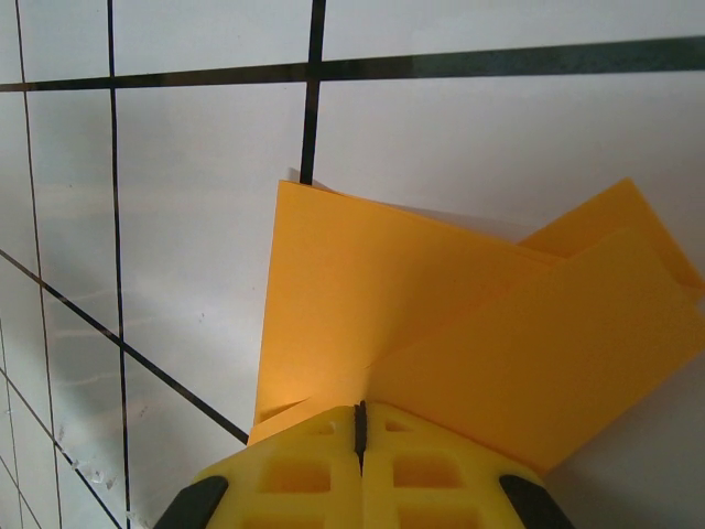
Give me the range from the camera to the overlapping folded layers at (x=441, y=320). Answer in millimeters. ~79 mm
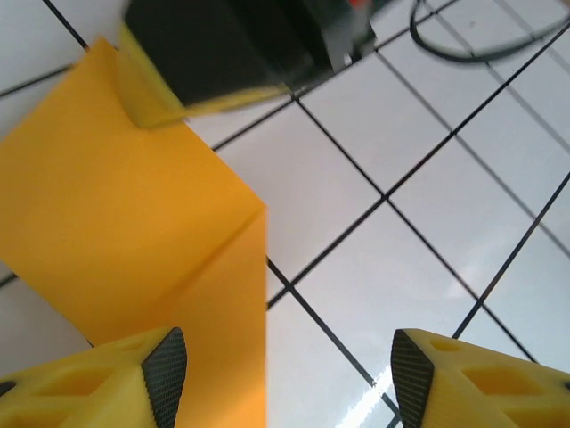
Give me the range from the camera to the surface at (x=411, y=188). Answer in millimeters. ~268 mm
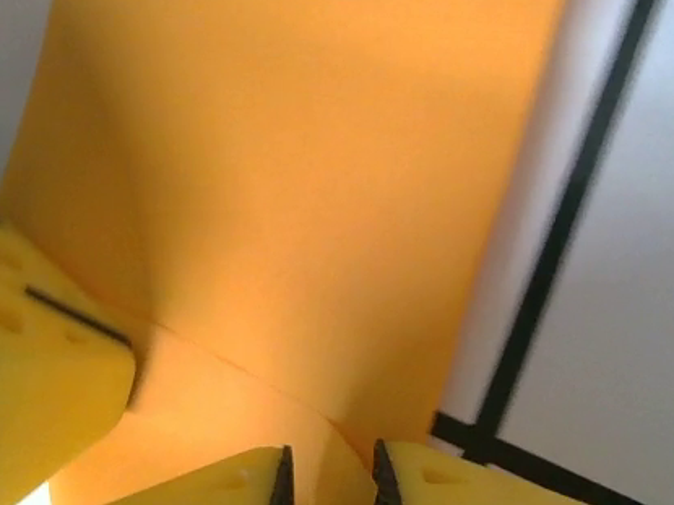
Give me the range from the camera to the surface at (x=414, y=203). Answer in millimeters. ~100 mm
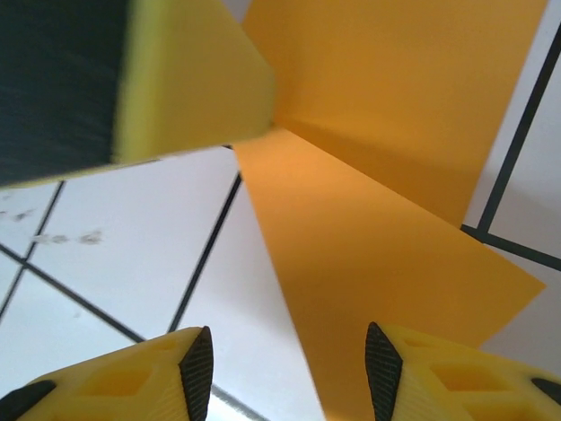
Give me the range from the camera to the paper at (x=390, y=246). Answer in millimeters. ~134 mm
